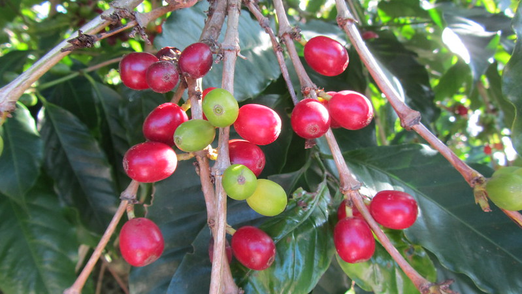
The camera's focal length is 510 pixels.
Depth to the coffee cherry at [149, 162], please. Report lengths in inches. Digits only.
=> 5
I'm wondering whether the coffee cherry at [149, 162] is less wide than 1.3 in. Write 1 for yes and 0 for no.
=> 1
